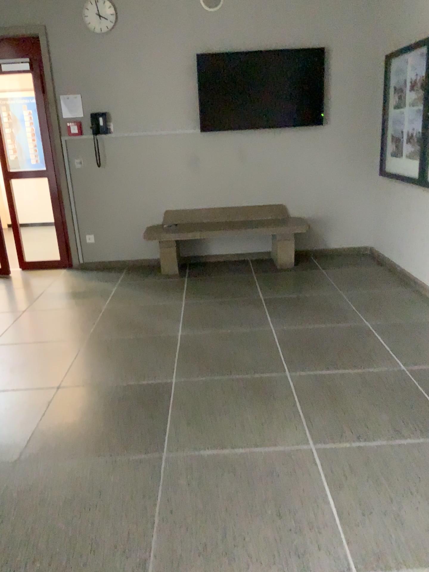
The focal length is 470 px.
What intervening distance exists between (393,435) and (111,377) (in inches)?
64.0

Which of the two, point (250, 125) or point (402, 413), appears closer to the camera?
point (402, 413)

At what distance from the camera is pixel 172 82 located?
4852 millimetres

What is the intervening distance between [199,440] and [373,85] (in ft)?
12.7

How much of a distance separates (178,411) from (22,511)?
0.88 meters

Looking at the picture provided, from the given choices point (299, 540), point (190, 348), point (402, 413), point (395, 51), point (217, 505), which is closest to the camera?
point (299, 540)

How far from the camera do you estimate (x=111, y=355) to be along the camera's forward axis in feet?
10.5

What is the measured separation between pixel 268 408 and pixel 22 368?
1.63 meters

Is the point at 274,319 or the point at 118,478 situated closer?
the point at 118,478

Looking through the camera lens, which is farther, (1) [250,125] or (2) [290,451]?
(1) [250,125]

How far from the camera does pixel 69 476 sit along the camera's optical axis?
2076 millimetres

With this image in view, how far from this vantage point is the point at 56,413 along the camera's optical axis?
255cm

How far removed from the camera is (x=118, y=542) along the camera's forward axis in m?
1.73

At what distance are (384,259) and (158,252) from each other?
2.30 meters

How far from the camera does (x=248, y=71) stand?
4.73 metres

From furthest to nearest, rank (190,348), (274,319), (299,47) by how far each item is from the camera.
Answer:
1. (299,47)
2. (274,319)
3. (190,348)

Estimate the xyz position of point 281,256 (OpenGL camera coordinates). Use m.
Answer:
(0.67, 0.23, -4.71)

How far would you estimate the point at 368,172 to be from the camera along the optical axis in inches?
189

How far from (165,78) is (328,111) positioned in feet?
5.64

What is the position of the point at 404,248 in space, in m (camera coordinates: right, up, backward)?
(1.76, 0.29, -4.39)

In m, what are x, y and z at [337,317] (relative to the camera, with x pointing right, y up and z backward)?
(0.95, -0.29, -3.63)

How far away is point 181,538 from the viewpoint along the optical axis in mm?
1737

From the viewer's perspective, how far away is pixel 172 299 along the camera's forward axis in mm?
4176
